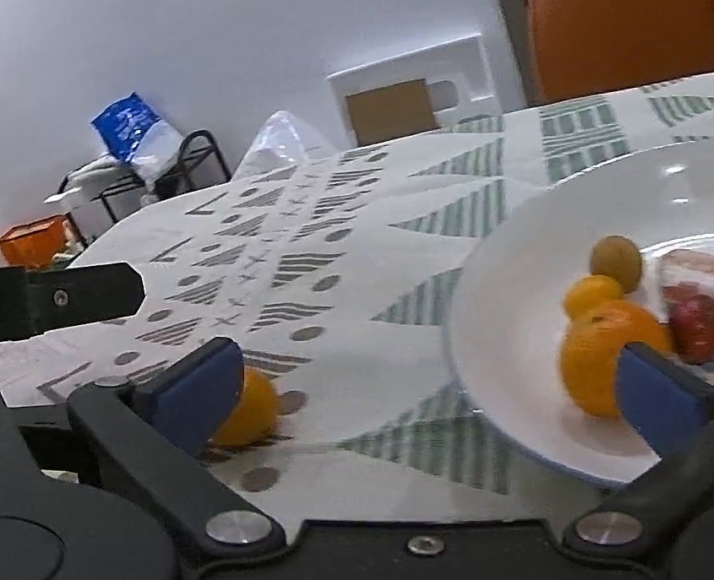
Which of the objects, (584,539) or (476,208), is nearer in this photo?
(584,539)

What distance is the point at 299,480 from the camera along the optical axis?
254mm

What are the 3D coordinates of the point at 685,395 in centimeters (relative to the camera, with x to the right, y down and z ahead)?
(5.4, 1.9, 9.5)

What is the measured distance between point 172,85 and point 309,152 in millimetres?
592

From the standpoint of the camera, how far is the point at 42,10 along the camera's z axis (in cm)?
188.5

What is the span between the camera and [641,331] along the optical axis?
0.199m

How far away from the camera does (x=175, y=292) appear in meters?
0.443

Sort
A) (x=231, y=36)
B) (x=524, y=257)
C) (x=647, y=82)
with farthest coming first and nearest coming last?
(x=231, y=36) > (x=647, y=82) > (x=524, y=257)

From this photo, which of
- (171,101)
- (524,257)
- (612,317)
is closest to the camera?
(612,317)

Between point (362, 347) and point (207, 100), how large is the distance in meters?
1.806

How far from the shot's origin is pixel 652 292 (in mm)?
254

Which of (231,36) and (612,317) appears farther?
(231,36)

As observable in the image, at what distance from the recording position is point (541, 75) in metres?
0.610

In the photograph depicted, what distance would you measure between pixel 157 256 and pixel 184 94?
1590mm

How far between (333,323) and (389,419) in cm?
8.6

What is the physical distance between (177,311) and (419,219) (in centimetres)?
17.2

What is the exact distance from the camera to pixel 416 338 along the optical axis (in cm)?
29.8

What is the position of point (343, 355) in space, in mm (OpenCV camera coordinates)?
(-7, 32, 311)

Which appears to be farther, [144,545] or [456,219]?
[456,219]

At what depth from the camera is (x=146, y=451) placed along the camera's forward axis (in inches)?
2.99

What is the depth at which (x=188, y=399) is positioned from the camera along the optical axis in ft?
0.384

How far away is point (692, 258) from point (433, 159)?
264mm

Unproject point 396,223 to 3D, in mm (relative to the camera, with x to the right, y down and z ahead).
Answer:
(25, -42, 397)
